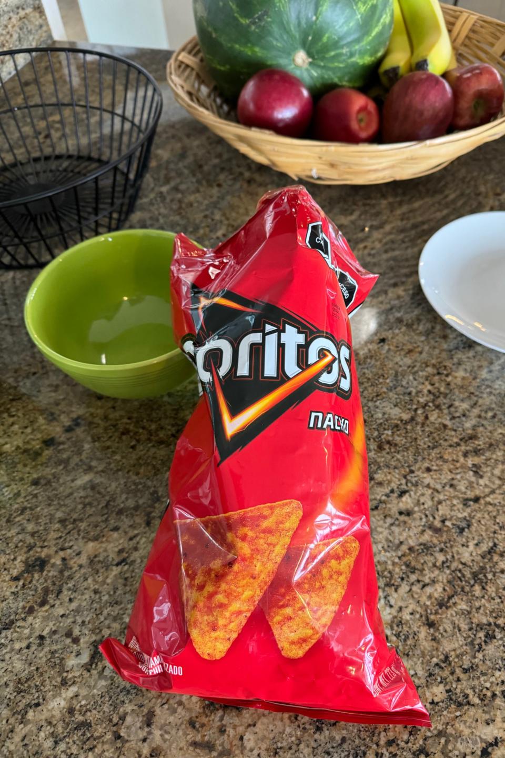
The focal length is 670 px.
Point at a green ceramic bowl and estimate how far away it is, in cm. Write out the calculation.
Pixel: (110, 313)
Edges: (86, 241), (136, 397)
Apparent size = √((136 − 86)² + (397 − 241)²) = 164 px
True size ≈ 14.3 cm
Depth = focal length × true size / apparent size = 670 × 14.3 / 164 = 58.4 cm
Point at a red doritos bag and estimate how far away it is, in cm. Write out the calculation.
Pixel: (271, 486)
Edges: (271, 194), (271, 709)
Apparent size = 709 − 194 = 515 px
True size ≈ 30.8 cm
Depth = focal length × true size / apparent size = 670 × 30.8 / 515 = 40.1 cm
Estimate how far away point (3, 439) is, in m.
0.543
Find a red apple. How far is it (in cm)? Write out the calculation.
Pixel: (275, 103)
Edges: (241, 91), (311, 115)
Apparent size = √((311 − 241)² + (115 − 91)²) = 74 px
True size ≈ 7.2 cm
Depth = focal length × true size / apparent size = 670 × 7.2 / 74 = 65.2 cm
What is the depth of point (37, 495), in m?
0.509
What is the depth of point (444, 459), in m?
0.523
